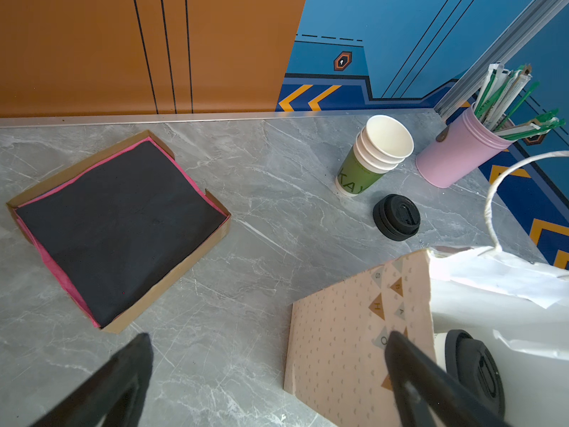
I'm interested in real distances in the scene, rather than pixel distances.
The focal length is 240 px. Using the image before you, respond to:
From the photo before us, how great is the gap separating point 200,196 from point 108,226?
13.0 centimetres

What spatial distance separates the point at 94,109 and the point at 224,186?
0.968 ft

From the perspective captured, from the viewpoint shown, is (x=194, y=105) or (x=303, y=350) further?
(x=194, y=105)

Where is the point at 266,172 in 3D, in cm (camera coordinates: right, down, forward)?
(-3.9, -8.0, 48.9)

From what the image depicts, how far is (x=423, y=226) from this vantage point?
54.8 cm

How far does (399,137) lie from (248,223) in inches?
11.94

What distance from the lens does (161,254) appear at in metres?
0.325

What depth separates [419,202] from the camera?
1.891ft

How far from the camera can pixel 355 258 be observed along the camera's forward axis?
1.508ft

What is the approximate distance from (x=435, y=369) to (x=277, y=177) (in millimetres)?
433

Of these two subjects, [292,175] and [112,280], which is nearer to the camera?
[112,280]

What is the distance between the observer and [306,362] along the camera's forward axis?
0.273 metres

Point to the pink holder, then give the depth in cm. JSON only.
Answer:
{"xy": [458, 156], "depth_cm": 54.6}

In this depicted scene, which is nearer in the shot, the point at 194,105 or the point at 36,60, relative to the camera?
the point at 36,60

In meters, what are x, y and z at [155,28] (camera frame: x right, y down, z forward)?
(-0.211, -0.282, 0.372)

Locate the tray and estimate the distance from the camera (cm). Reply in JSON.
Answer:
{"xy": [174, 277], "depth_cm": 32.5}

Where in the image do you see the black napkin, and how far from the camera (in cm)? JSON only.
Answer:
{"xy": [118, 225], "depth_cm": 32.3}

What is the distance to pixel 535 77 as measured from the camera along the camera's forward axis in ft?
2.064

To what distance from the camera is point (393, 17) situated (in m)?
0.504

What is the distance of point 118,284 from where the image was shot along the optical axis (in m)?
0.293
